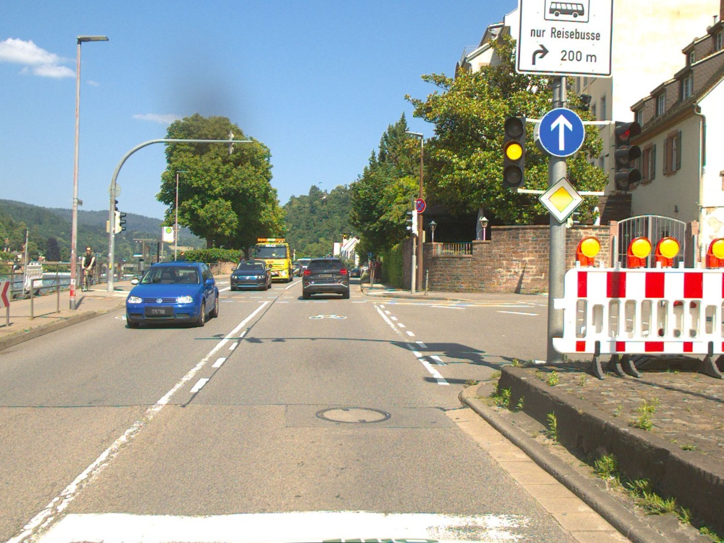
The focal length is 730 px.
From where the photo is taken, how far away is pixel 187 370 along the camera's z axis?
32.6 ft

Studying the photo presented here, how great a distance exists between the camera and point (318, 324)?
1646cm

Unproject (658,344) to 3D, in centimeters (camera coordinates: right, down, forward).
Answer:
(300, 70, 750)

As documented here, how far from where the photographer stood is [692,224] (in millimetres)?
27721

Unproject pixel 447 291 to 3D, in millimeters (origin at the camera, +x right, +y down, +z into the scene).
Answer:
(3281, 735, 28299)

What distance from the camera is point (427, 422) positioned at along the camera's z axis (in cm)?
709

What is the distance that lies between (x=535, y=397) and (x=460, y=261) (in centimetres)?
2293

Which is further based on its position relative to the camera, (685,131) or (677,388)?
(685,131)

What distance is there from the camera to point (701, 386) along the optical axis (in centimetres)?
668

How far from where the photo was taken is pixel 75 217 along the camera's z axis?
65.2 feet

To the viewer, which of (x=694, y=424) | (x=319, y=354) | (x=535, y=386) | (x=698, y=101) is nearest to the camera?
(x=694, y=424)

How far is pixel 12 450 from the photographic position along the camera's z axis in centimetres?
579

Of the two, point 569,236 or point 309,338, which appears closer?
point 309,338

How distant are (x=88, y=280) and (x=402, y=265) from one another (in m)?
16.7

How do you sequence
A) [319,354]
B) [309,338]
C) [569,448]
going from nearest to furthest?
[569,448] < [319,354] < [309,338]

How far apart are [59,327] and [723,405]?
13331 mm

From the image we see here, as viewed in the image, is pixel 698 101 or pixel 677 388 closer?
pixel 677 388

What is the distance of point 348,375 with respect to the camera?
957 cm

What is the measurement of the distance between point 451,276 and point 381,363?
19.6 m

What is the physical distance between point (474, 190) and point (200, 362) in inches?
860

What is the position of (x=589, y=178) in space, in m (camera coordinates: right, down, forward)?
(9.37, -3.67, 30.31)

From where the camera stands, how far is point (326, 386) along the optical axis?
877 centimetres

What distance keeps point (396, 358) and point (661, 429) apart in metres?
6.49
